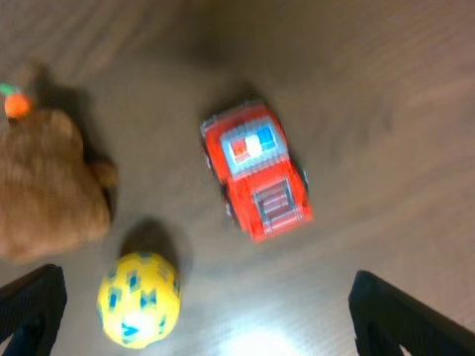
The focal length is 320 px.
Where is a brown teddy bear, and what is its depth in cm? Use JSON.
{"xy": [40, 206], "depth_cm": 21.2}
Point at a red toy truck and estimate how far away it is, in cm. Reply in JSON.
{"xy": [261, 178], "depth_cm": 21.4}
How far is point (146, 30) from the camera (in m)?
0.279
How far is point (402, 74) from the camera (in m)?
0.267
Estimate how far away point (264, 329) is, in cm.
27.8
